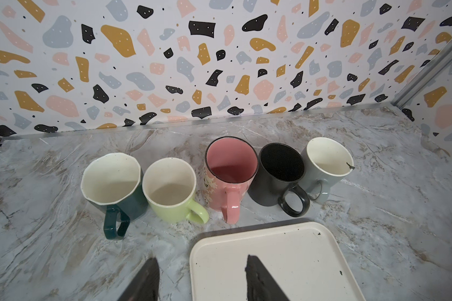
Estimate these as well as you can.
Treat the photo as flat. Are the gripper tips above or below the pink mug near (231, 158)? below
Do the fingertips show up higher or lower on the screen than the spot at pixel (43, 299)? higher
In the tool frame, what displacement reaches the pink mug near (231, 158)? 2.2 inches right; 2.2 inches down; 9.8 inches forward
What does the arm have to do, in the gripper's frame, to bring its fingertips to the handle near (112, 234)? 4.8 inches left; 4.0 inches down; 4.8 inches forward
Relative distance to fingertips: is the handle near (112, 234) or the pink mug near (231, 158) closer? handle
